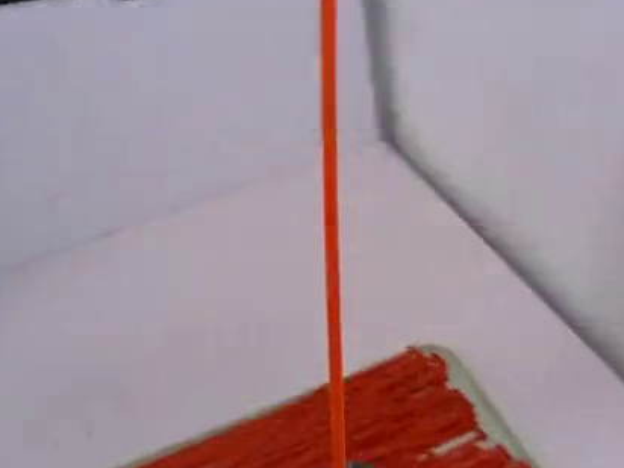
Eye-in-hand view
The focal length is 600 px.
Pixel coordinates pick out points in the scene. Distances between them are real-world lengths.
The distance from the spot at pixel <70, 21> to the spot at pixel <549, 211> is 58.3 cm.
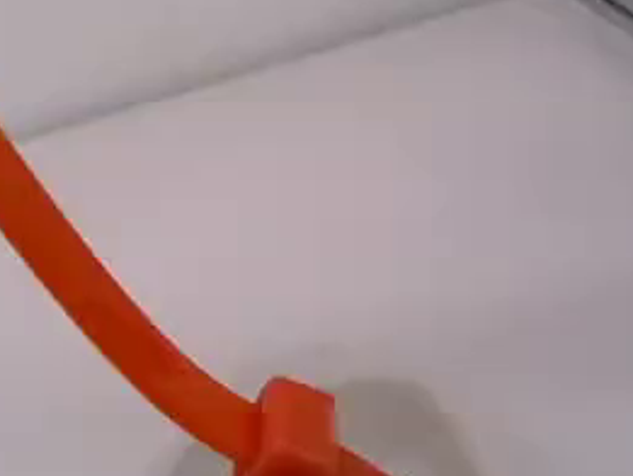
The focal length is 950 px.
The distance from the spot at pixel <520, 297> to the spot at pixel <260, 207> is 21.9 cm.
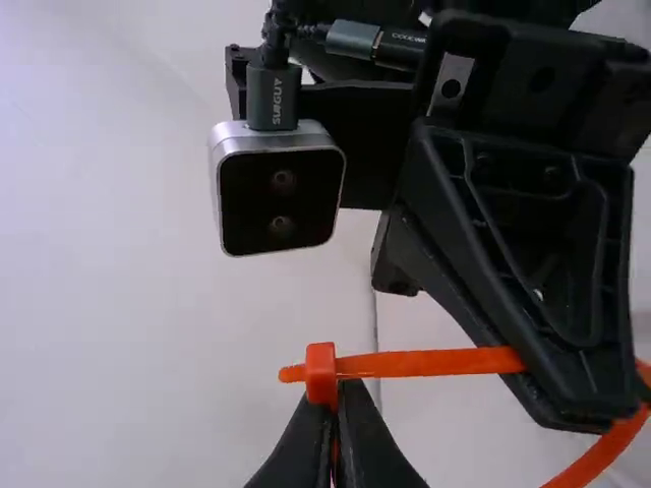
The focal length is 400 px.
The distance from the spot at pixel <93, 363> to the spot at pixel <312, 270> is 47.0 cm.
